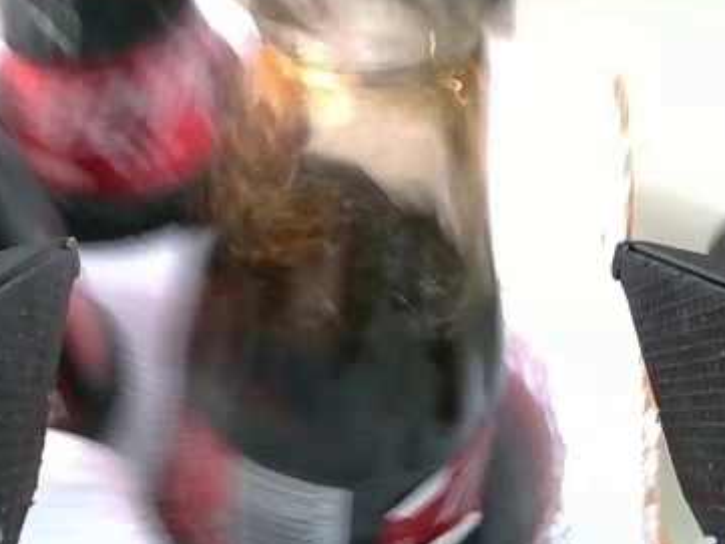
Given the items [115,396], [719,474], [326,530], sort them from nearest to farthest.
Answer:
[719,474] → [326,530] → [115,396]

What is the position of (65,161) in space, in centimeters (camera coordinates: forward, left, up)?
(19.3, 7.5, 2.8)

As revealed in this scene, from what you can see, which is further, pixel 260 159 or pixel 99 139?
pixel 99 139

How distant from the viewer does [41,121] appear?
0.619ft

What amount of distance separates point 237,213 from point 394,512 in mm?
51

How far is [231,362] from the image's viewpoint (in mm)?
117

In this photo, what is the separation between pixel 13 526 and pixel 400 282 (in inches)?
2.19

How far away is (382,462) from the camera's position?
0.388ft

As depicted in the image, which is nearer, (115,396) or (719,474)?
(719,474)

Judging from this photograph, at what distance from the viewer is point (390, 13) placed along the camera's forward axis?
8.7 cm

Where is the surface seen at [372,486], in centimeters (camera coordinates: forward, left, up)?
(12.0, -0.1, -3.1)

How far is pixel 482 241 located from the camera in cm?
11.5

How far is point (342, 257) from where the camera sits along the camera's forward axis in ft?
0.347

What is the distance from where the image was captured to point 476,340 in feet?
0.388

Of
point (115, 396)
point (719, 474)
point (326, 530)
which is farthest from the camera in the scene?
point (115, 396)

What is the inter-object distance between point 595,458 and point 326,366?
0.059m

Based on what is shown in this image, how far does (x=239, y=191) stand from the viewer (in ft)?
0.352

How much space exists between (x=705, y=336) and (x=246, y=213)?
0.057 m

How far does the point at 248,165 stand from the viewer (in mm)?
105

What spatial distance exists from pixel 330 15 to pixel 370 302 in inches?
1.55

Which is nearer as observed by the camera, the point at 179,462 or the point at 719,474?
the point at 719,474

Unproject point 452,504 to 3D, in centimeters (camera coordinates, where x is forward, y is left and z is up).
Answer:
(12.7, -1.3, -3.5)

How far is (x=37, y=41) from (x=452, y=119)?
124mm
